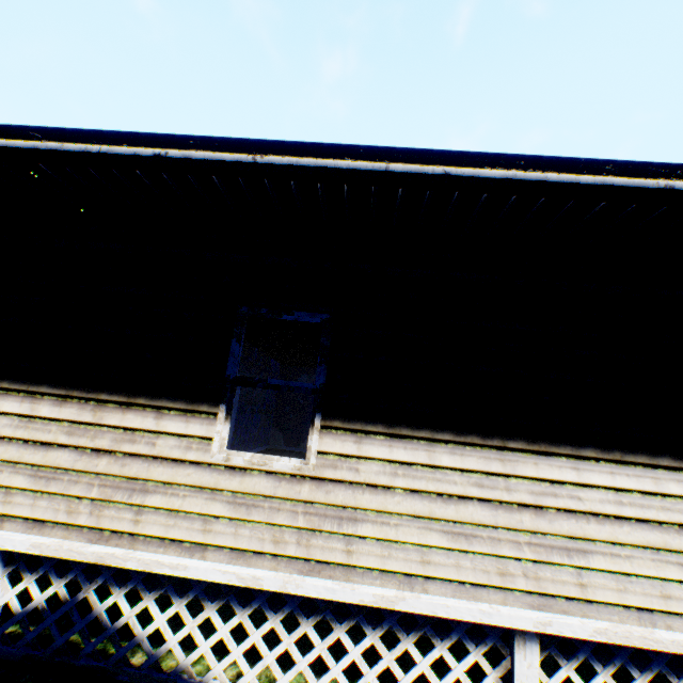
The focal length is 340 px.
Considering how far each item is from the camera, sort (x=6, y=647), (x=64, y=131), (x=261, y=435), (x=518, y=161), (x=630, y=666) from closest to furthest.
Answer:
(x=518, y=161), (x=64, y=131), (x=630, y=666), (x=6, y=647), (x=261, y=435)

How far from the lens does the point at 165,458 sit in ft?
11.1

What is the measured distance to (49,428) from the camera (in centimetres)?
352

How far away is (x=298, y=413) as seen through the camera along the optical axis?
13.3 m

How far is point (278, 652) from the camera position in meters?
3.06

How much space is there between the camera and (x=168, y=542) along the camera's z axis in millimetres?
3229

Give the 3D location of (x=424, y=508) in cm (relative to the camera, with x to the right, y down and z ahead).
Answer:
(77, 156, 318)

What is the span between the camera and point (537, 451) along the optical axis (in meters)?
3.24

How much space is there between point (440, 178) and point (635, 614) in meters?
4.00

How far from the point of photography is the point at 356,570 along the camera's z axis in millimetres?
3102

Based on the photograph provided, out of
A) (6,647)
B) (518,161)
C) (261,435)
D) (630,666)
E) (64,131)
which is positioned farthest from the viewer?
(261,435)

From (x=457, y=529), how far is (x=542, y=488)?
2.90 feet

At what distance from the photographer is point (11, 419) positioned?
11.7 feet

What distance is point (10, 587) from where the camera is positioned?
3.31 metres

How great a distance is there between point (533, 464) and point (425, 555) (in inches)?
51.5

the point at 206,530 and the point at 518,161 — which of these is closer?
the point at 518,161

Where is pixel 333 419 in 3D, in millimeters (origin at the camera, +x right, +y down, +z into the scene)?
(-80, 780, 3395)

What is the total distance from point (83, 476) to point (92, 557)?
0.75m

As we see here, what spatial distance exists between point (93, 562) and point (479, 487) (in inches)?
148

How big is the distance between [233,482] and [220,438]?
0.45 meters

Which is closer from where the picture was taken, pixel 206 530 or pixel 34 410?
pixel 206 530

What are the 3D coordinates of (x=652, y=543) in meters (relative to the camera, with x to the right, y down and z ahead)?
(2.76, 1.80, 3.03)

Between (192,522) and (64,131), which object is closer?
(64,131)
